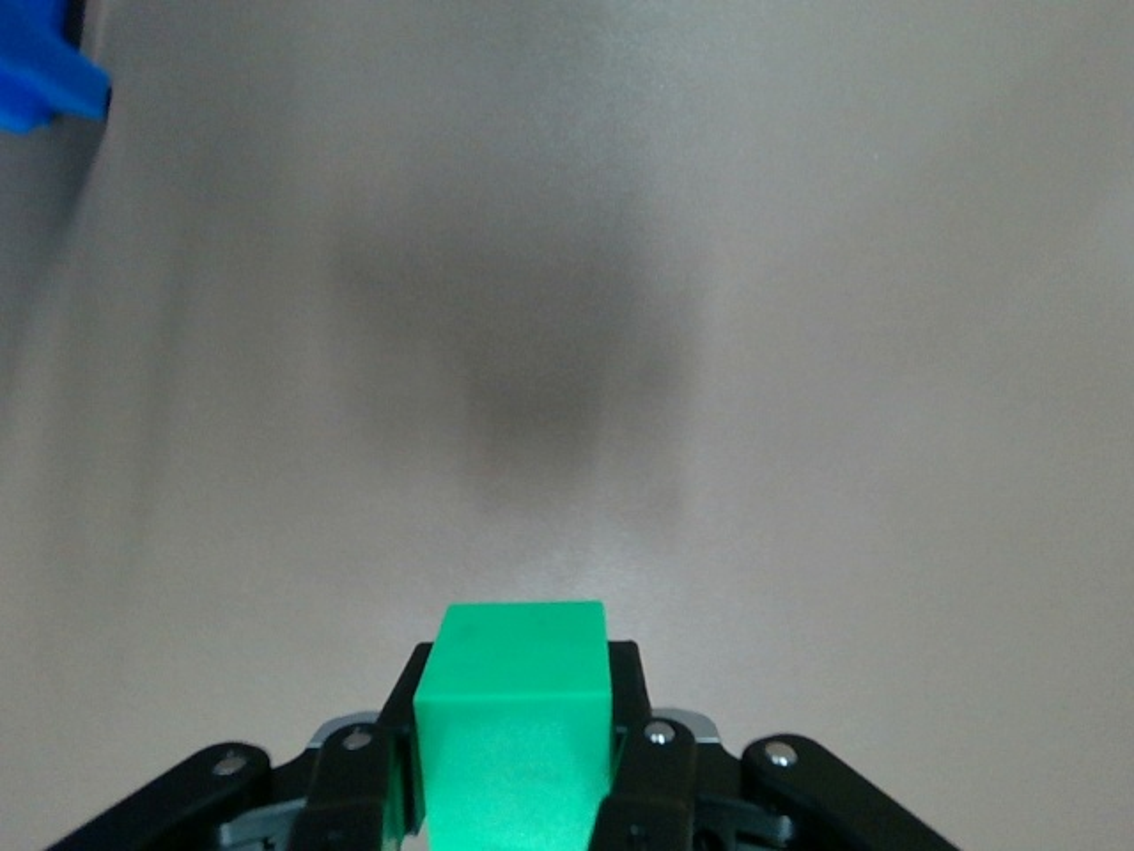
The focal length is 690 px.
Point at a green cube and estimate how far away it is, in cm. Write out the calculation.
Pixel: (514, 692)
Opposite edges: (419, 729), (610, 725)
Apparent size = √((610 − 419)² + (729 − 725)²) = 191 px
True size ≈ 3.3 cm
Distance from the camera = focal length × true size ÷ apparent size = 690 × 3.3 ÷ 191 = 11.9 cm
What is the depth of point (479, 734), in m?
0.118
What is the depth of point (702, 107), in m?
0.266
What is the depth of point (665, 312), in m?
0.268
